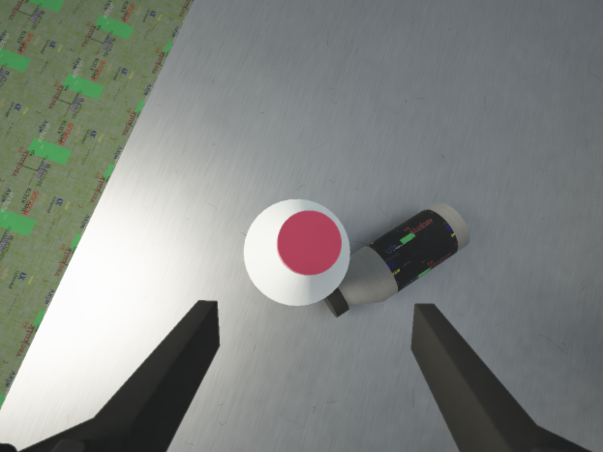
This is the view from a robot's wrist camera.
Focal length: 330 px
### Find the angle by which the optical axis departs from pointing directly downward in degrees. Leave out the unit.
11

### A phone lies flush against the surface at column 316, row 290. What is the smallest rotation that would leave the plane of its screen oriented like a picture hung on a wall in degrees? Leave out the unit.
29

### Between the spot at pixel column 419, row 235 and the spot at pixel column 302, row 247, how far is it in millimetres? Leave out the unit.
179

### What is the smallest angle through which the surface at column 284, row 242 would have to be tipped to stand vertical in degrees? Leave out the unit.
90

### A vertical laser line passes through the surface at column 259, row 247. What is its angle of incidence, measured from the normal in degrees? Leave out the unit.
61

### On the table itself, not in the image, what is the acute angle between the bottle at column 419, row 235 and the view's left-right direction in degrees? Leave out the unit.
31

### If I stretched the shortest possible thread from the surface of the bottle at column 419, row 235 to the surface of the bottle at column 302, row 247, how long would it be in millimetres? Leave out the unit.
7

